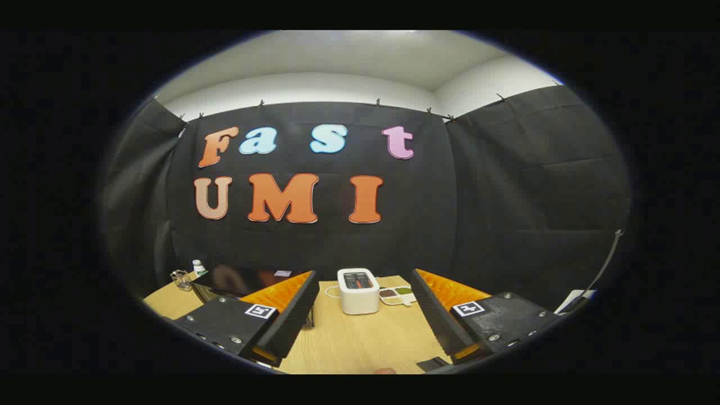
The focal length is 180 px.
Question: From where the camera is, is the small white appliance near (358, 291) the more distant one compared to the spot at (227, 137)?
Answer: No.

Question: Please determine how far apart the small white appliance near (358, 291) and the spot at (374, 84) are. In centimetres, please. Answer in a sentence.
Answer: Taking depth into account, the small white appliance near (358, 291) and the spot at (374, 84) are 218.9 cm apart.

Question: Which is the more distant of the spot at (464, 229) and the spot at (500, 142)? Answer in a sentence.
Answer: From the camera's viewpoint, the farther of the spot at (464, 229) and the spot at (500, 142) is the spot at (464, 229).

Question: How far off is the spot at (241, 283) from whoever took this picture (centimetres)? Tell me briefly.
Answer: The spot at (241, 283) sits 47.3 cm from the camera.

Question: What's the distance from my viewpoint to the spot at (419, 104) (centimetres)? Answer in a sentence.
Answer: Relative to the camera, the spot at (419, 104) sits at a depth of 174.2 cm.

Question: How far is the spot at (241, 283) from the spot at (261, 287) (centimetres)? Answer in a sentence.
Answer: Between the spot at (241, 283) and the spot at (261, 287), the distance is 8.8 cm.

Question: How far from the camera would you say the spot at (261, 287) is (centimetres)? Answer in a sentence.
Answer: The photo places the spot at (261, 287) at a depth of 47.9 cm.

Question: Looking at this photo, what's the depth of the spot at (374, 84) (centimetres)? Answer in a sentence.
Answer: From the viewpoint of this photo, the spot at (374, 84) is 160.5 cm away.

